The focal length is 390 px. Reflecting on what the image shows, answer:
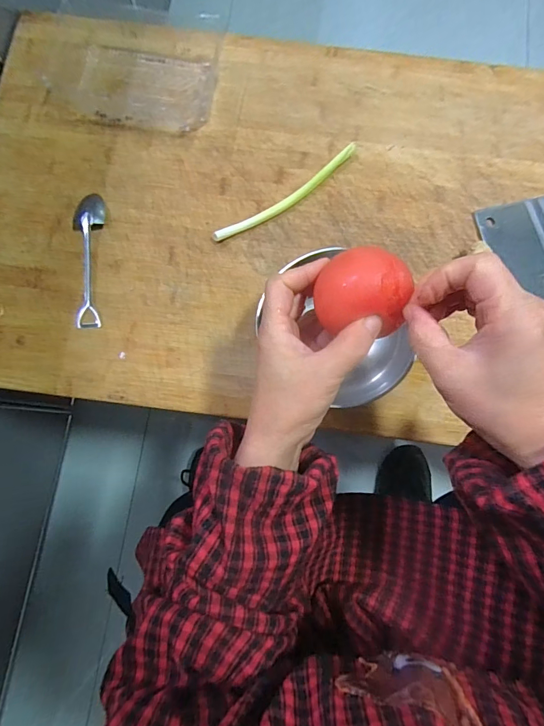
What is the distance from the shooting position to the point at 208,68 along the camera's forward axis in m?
0.460

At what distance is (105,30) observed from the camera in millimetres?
471

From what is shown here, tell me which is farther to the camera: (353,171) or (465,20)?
(465,20)

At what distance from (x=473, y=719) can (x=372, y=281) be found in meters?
0.247

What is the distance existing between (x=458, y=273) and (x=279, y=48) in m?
0.433

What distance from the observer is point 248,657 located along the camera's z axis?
24.8 centimetres

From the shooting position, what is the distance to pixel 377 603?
0.371 m

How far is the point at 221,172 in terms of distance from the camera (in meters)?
0.438

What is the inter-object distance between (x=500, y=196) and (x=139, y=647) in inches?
21.19

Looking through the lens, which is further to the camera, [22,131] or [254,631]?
[22,131]

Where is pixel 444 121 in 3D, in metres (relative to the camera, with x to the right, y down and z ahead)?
(0.202, -0.284, 0.453)

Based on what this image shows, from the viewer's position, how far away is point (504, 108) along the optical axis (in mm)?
460

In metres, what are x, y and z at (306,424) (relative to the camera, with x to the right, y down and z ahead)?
(0.022, 0.040, 0.251)

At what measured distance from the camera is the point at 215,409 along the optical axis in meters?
0.391

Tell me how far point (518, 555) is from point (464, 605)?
0.470ft

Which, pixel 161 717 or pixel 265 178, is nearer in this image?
pixel 161 717

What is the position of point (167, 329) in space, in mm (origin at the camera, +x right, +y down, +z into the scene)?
(-110, -35, 404)

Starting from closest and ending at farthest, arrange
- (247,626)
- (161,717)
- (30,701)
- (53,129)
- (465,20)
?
(161,717), (247,626), (53,129), (30,701), (465,20)

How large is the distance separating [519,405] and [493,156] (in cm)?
37.8

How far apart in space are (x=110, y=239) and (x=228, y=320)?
15.9 cm

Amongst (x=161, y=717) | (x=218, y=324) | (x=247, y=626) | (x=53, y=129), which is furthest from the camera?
(x=53, y=129)

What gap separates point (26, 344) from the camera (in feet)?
1.308

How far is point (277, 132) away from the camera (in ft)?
1.468
